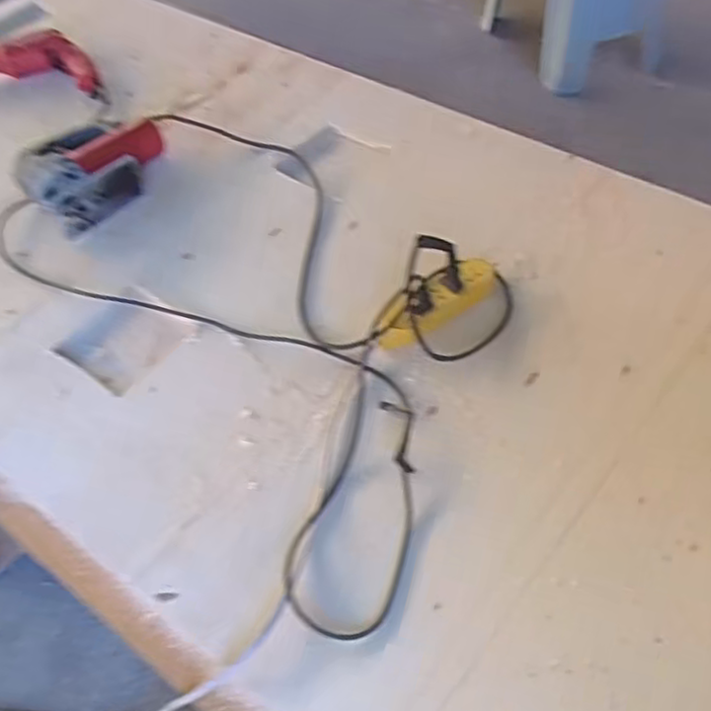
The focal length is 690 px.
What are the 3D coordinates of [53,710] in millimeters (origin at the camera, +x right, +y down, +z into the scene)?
(-374, 440, 842)

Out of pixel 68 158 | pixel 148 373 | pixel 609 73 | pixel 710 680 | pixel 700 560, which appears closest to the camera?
pixel 710 680

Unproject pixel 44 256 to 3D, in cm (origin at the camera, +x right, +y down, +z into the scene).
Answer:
(-47.7, -15.1, 108.2)

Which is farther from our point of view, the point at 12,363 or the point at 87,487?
the point at 12,363

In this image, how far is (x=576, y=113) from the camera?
5.000 ft

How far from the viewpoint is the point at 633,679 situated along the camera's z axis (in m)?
0.664

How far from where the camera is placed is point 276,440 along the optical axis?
0.863m

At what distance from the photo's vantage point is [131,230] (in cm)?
110.8

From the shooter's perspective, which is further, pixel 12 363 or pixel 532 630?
pixel 12 363

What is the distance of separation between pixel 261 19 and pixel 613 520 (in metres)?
1.563

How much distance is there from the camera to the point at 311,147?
1.239 m

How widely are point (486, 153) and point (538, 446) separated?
55.7 centimetres

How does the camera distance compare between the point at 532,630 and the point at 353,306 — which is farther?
the point at 353,306

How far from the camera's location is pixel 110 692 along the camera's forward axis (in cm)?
84.7

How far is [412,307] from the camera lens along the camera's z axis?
921 millimetres

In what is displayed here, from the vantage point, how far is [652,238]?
1022mm

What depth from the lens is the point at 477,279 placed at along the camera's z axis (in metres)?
0.964

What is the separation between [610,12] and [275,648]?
1341 millimetres

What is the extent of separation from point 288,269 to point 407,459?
1.177 ft

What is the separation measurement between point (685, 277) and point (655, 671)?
1.798ft

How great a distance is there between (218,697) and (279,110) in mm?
992

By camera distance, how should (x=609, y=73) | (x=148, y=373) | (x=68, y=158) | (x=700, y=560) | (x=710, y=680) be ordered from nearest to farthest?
(x=710, y=680)
(x=700, y=560)
(x=148, y=373)
(x=68, y=158)
(x=609, y=73)

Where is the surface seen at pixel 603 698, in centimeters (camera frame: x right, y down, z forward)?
(24.1, 33.2, 65.3)
